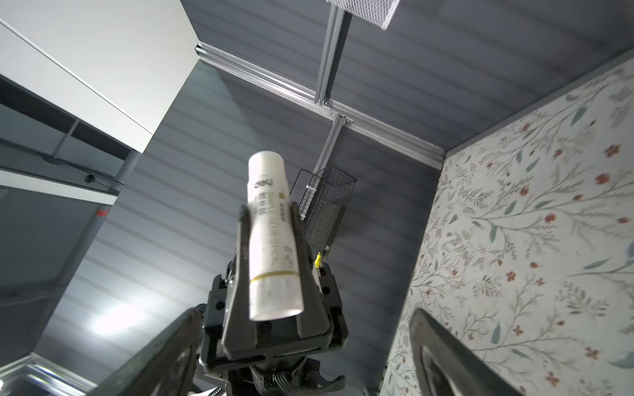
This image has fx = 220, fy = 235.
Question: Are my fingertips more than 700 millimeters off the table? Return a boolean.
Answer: false

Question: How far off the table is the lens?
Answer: It's 364 millimeters up.

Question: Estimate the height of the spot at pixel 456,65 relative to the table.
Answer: Its height is 169 millimeters.

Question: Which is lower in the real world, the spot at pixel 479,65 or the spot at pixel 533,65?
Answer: It's the spot at pixel 533,65.

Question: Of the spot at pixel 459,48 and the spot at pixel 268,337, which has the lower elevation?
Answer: It's the spot at pixel 459,48.

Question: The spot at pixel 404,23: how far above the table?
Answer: It's 314 millimeters up.

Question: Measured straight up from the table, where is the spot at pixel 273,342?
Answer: It's 350 millimeters up.

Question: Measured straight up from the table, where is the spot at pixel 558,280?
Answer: Its height is 0 millimeters.

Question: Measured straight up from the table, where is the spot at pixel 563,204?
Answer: It's 0 millimeters up.

